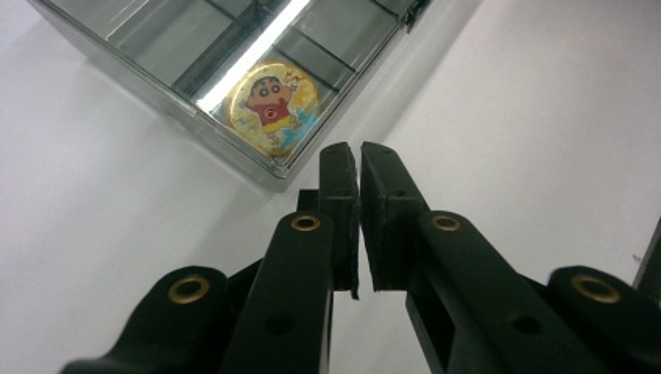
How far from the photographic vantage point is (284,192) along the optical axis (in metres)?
0.16

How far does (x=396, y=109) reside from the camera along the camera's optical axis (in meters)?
0.18

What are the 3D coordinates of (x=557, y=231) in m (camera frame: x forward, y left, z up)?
(0.175, -0.118, -0.023)

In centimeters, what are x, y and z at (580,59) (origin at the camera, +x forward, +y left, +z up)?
(20.1, -15.0, 7.6)

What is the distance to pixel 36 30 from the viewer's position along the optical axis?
6.30 inches

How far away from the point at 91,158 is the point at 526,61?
9.20 inches

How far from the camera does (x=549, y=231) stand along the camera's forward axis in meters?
0.17

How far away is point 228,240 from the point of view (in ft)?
0.50

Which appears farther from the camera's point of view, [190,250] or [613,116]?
[613,116]

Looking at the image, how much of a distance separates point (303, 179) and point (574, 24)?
0.638 feet

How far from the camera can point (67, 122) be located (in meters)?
0.15

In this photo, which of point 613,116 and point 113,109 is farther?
point 613,116

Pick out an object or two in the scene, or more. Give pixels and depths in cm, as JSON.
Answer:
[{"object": "round cartoon badge", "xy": [275, 108], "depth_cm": 15.5}]

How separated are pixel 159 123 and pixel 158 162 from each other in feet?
0.06

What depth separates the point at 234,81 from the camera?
16.2cm

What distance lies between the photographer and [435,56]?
18.8 centimetres

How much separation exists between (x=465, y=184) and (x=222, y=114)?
12.5 cm

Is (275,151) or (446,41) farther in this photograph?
(446,41)
